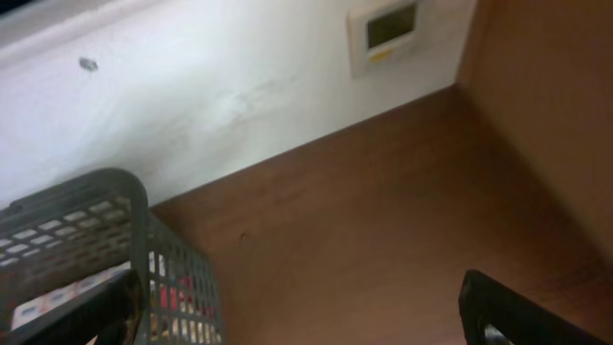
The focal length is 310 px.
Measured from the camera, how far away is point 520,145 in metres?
0.551

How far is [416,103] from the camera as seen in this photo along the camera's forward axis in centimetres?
66.0

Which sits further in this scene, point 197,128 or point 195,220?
point 195,220

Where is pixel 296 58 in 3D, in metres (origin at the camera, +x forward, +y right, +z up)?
(0.476, -0.011, 0.172)

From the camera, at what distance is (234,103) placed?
1.684ft

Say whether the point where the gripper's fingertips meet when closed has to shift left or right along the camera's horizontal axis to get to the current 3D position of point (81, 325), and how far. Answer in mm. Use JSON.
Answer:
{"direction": "left", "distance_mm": 49}

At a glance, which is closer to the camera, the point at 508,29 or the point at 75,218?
the point at 75,218

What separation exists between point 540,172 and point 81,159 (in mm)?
773

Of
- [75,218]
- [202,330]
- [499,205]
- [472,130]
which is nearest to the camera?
[75,218]

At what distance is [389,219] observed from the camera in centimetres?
55.3

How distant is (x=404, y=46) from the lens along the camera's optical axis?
512 mm

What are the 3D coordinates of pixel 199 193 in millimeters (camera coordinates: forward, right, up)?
(663, -222, -46)

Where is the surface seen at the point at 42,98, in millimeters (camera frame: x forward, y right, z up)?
(401, -340, 95)

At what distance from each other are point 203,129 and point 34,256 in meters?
0.307

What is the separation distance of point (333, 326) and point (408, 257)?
0.541 ft

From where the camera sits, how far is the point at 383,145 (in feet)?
2.058

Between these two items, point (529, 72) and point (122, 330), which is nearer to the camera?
point (122, 330)

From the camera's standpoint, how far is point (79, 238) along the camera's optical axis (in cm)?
44.3

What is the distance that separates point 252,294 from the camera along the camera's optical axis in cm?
53.9

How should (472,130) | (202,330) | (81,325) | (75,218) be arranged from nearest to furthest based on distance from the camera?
(81,325)
(75,218)
(202,330)
(472,130)

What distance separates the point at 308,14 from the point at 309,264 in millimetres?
394

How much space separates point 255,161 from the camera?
664mm

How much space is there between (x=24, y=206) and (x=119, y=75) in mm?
200

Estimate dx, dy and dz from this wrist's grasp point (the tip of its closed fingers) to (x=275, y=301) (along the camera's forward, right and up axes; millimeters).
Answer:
(431, -48, -185)

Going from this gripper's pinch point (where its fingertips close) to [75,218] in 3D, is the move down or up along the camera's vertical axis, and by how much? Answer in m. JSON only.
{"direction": "down", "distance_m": 0.027}

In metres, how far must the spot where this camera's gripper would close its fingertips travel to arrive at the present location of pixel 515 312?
0.055

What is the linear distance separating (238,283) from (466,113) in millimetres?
550
